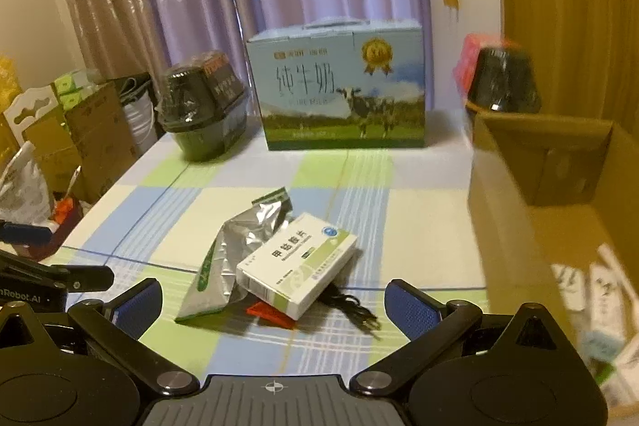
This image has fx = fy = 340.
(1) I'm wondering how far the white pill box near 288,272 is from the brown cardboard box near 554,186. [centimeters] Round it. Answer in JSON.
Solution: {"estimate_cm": 36}
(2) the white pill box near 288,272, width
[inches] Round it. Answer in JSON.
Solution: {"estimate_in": 3}
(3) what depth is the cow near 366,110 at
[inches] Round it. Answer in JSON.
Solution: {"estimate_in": 20}
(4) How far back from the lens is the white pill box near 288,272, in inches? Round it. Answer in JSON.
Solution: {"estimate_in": 12}
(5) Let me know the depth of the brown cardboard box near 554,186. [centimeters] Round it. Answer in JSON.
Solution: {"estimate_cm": 33}
